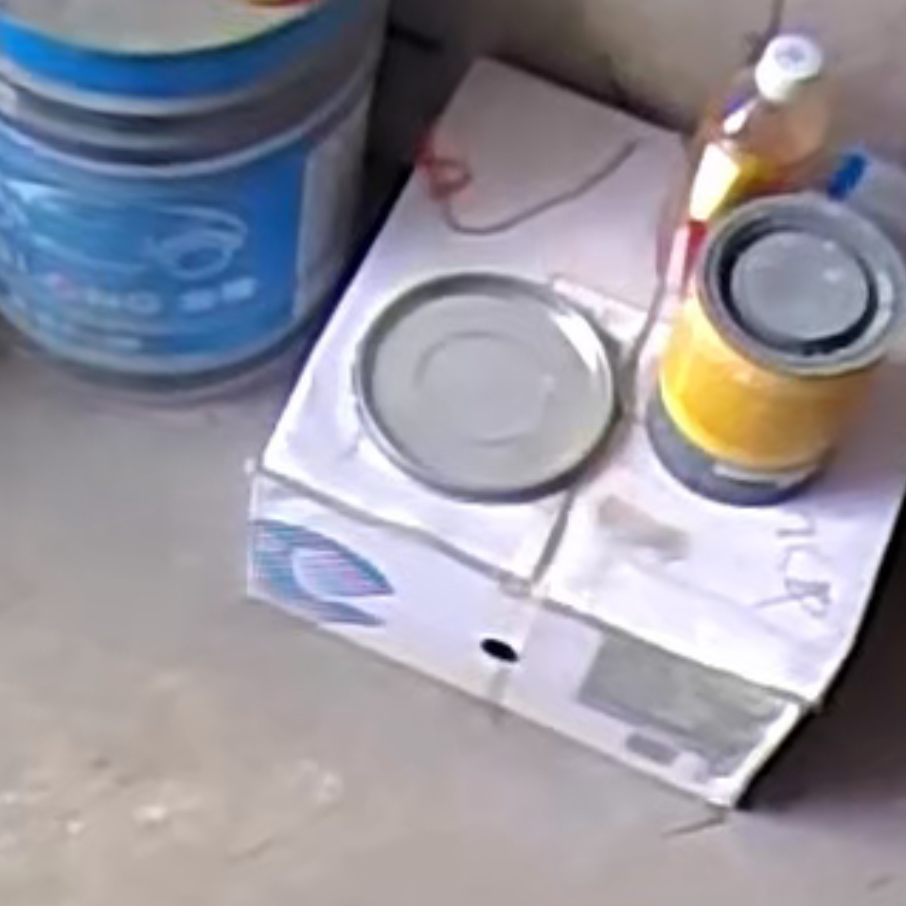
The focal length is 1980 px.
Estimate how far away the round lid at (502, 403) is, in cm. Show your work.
Edge pixels: (353, 387), (619, 387)
True span ≈ 15.4 cm
Span in pixels = 619 − 353 = 266 px
Depth = focal length × true span / span in pixels = 1980 × 15.4 / 266 = 114.6 cm
